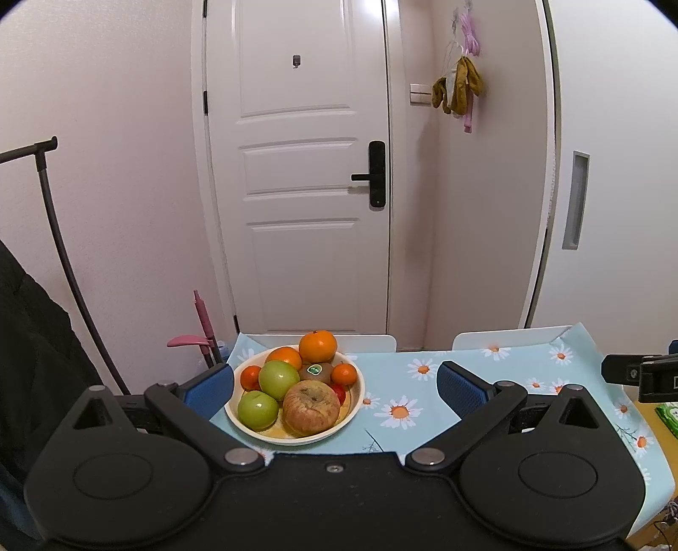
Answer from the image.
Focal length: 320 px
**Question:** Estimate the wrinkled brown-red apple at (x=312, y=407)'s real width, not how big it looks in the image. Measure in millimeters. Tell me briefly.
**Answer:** It measures about 72 mm.

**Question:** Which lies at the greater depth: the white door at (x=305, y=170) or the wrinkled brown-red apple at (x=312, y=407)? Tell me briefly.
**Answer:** The white door is further.

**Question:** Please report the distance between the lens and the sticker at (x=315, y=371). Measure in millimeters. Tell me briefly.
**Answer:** Somewhere near 448 mm.

